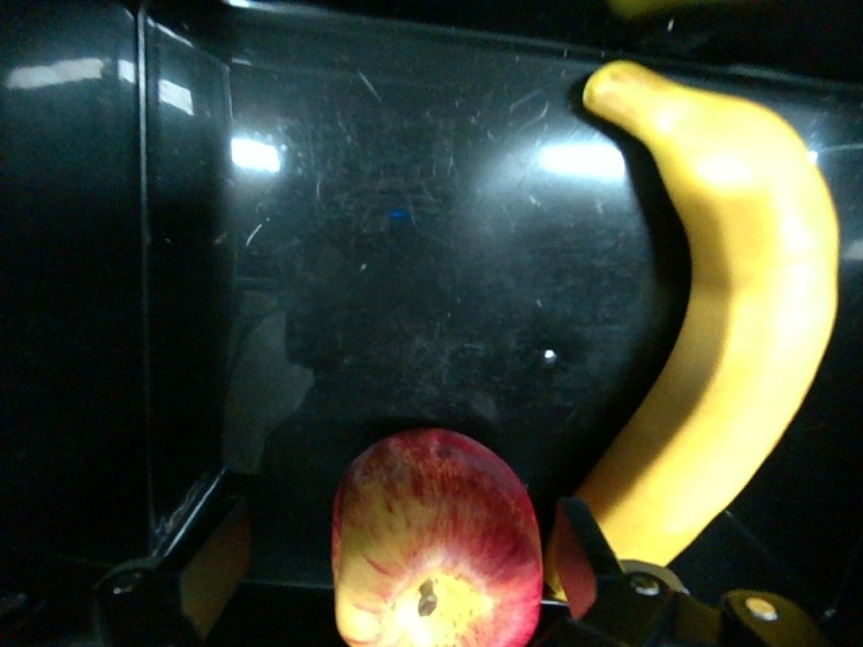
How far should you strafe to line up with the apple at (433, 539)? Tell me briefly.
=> About 1 centimeter right.
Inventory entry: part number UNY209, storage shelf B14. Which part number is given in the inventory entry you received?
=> The part number is UNY209.
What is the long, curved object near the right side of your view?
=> A yellow banana
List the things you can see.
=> An apple, a banana, a black tray, gripper fingers
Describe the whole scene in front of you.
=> I'm looking into a shiny black tray with scratches on its surface and bright lights reflected in it. A red and yellow apple sits near my gripper fingers, and a yellow banana curves along the right side.
